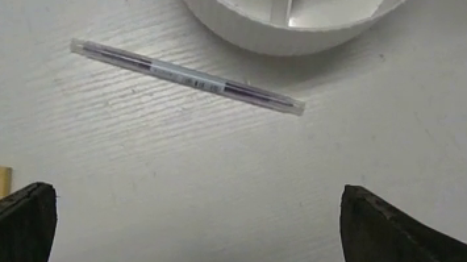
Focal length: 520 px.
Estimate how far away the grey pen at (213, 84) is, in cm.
33.1
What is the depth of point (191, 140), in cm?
33.2
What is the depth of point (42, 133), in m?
0.330
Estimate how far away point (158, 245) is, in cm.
32.9
